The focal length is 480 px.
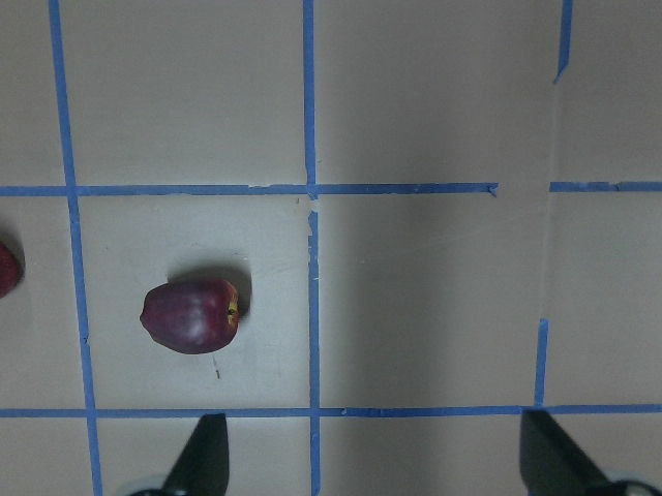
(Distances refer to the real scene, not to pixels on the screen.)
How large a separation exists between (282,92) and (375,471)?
411 millimetres

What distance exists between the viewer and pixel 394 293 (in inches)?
19.40

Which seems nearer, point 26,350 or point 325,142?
point 325,142

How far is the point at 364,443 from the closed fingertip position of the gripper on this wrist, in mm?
392

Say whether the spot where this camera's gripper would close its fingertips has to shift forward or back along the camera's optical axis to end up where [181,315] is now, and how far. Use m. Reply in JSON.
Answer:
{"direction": "forward", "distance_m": 0.271}

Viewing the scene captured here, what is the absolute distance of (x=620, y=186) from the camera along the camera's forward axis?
0.47 metres

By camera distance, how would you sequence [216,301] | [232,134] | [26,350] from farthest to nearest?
[26,350] → [232,134] → [216,301]

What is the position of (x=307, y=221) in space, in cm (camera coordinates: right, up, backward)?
(-2.6, 2.8, -48.1)

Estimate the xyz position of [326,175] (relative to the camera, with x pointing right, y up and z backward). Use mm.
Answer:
(-7, 74, -473)

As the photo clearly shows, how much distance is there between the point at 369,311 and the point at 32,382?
1.200 ft

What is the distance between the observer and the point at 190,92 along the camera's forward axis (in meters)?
0.46

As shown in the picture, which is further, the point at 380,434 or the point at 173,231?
the point at 380,434

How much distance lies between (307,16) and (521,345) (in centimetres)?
39.2

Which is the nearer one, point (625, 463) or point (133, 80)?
point (133, 80)

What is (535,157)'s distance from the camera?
0.47 meters

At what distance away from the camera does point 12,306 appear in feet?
1.62

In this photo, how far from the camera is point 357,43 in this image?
45.3cm

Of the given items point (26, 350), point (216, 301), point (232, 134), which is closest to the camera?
point (216, 301)

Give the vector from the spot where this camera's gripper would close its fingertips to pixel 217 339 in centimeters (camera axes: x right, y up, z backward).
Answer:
(-11.9, -2.5, -27.9)

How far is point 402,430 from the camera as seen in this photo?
51.8cm

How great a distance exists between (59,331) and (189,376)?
0.467 feet

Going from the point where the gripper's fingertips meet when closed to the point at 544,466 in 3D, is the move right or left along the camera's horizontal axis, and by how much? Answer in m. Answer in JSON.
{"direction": "right", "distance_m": 0.044}

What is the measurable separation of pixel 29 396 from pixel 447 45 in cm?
55.9

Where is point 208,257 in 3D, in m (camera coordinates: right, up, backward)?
(-0.127, -0.008, -0.487)

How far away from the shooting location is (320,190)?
47.6cm

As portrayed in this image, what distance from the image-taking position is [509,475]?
1.728ft

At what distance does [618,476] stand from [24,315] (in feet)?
2.17
